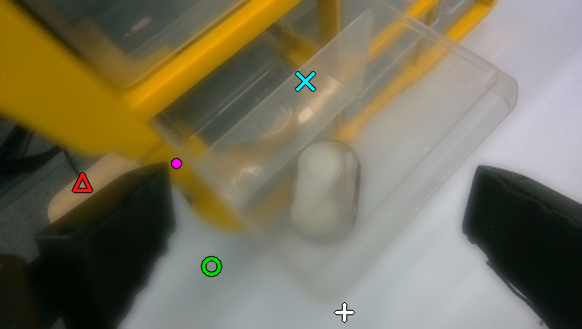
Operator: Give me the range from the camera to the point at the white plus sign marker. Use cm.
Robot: about 27.5 centimetres
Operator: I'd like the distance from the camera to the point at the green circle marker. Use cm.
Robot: about 30.2 centimetres
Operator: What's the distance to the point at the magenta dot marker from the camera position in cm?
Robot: about 15.4 centimetres
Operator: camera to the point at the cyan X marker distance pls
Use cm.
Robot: about 14.5 centimetres
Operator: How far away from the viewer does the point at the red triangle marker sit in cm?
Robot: about 37.1 centimetres
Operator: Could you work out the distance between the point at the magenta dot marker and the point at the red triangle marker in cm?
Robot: about 29.7 centimetres
